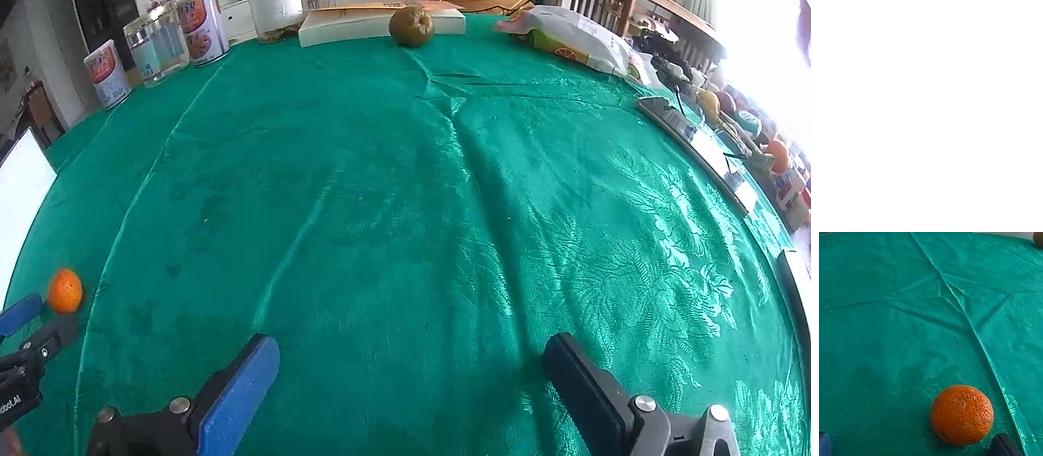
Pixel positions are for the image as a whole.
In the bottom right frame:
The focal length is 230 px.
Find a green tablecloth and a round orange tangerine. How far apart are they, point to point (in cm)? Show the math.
Green tablecloth: at (875, 322), depth ≈ 17.7 cm
Round orange tangerine: at (961, 415), depth ≈ 10.4 cm
Offset across the image ≈ 7.9 cm
Depth offset = 17.7 − 10.4 = 7.3 cm
Total distance = √(offset across the image² + depth offset²) = √(7.9² + 7.3²) = 10.8 cm
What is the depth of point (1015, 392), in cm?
13.6
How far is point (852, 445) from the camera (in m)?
0.117
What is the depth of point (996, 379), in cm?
14.2
